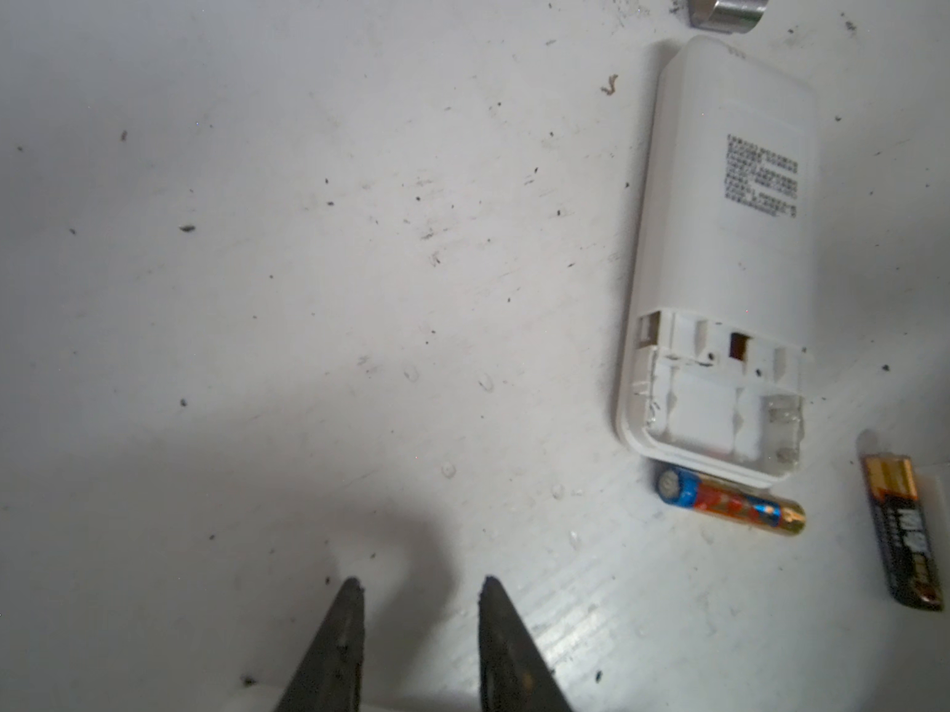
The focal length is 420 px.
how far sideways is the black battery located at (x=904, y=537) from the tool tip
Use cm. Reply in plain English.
That's 15 cm right.

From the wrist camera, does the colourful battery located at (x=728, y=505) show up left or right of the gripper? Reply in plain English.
From what I can see, right.

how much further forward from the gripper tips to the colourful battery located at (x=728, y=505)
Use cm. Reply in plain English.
About 2 cm, forward only.

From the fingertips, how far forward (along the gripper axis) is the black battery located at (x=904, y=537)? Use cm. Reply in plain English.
That'd be 3 cm.

